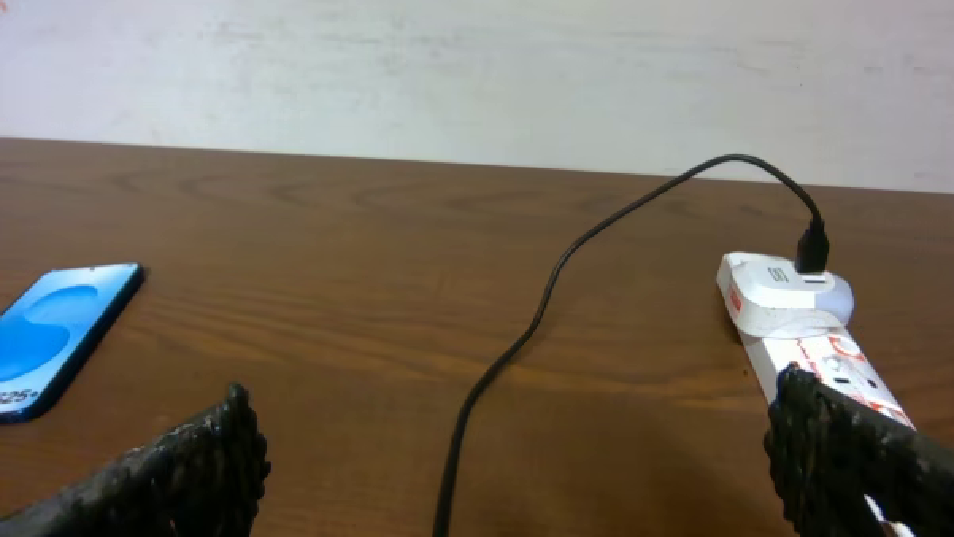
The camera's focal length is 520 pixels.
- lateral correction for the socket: right: 7.5 inches
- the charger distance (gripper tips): 11.7 inches
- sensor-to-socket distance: 12.5 inches
